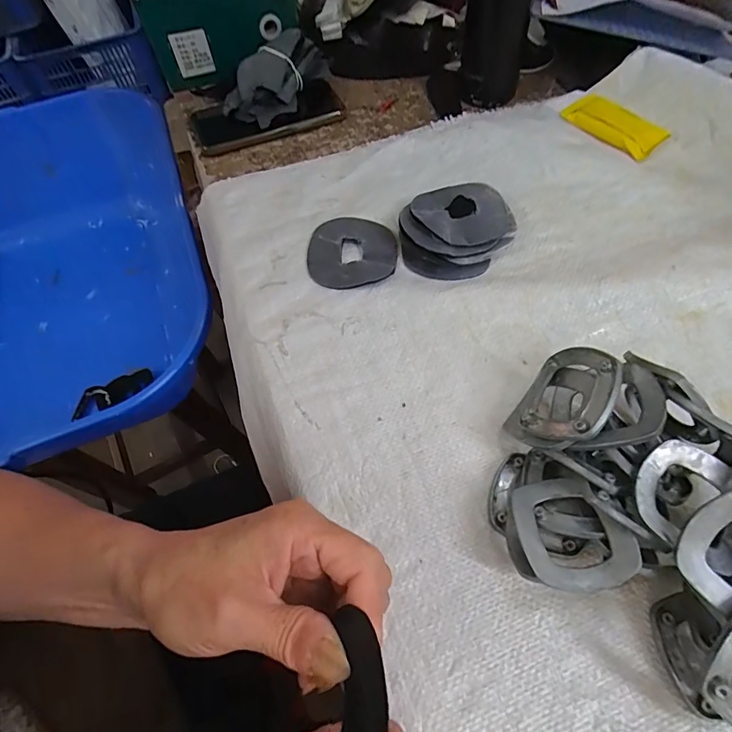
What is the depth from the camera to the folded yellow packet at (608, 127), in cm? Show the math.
Opposite edges: (574, 101), (655, 148)
Actual size across the line of sight ~ 9.5 cm
Apparent size = sqrt((655 - 574)**2 + (148 - 101)**2) = 94 px
Focal length ~ 450 px
Distance from the camera = focal length * actual size / apparent size = 450 * 9.5 / 94 = 45.5 cm
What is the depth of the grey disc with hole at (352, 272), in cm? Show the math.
Opposite edges: (307, 253), (398, 253)
Actual size across the line of sight ~ 7.9 cm
Apparent size = 398 - 307 = 91 px
Distance from the camera = focal length * actual size / apparent size = 450 * 7.9 / 91 = 39.1 cm
